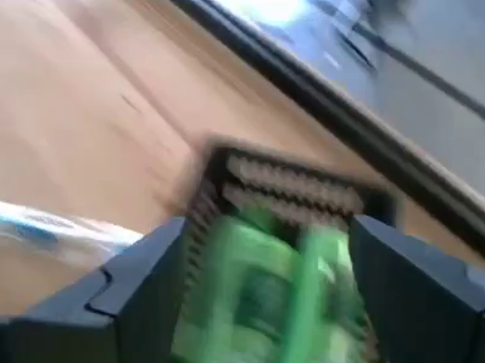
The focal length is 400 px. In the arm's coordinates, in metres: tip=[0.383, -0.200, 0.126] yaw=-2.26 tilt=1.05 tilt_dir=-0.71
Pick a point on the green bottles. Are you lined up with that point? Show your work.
Green bottles: at (266, 290)
Going straight down, the gripper lands at: (256, 322)
Offset right in the picture ≈ 0.005 m
Offset up in the picture ≈ 0.014 m
Picture right, in the arm's axes = (cos(yaw), sin(yaw)) = (cos(-2.26), sin(-2.26)) = (-0.636, -0.772)
Picture up, in the arm's axes = (-sin(yaw), cos(yaw)) = (0.772, -0.636)
Move = offset right × picture right + offset up × picture up = 0.005 × (-0.636, -0.772) + 0.014 × (0.772, -0.636) = (0.008, -0.013) m
Goal = tip + move = (0.383, -0.200) + (0.008, -0.013) = (0.391, -0.213) m
Distance to move = √(0.008² + (-0.013)²) = 0.015 m
Lined up (within 0.02 m)? 0.015 < 0.02, so yes
